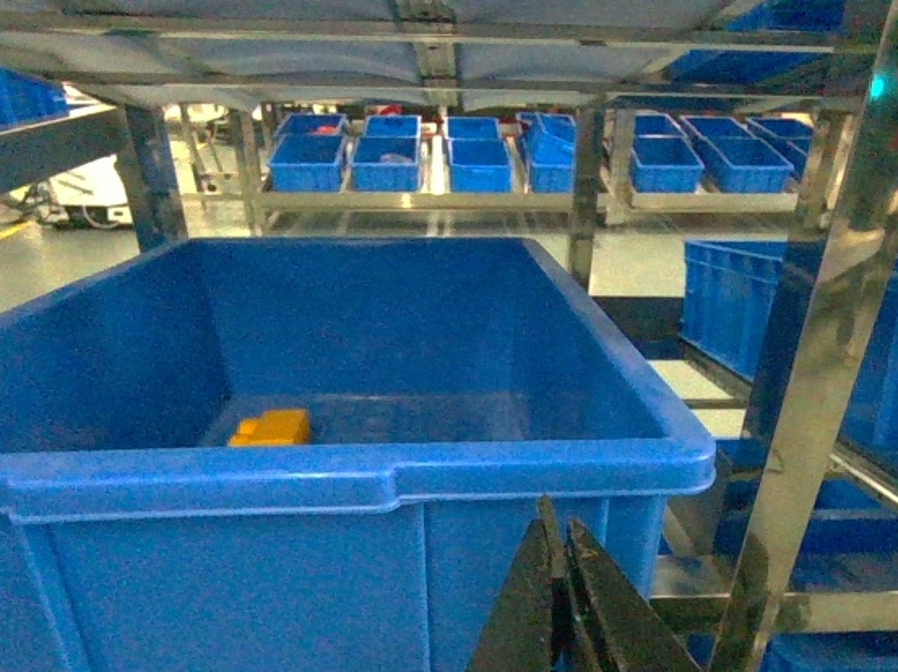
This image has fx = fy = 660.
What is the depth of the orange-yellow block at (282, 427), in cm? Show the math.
True span ≈ 6.1 cm
Edge pixels: (237, 430), (309, 426)
Apparent span = √((309 - 237)² + (430 - 426)²) = 72 px
Distance from the camera = focal length · true span / apparent span = 660 · 6.1 / 72 = 55.9 cm
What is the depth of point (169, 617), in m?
0.240
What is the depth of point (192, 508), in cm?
21.1
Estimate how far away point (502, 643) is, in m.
0.073
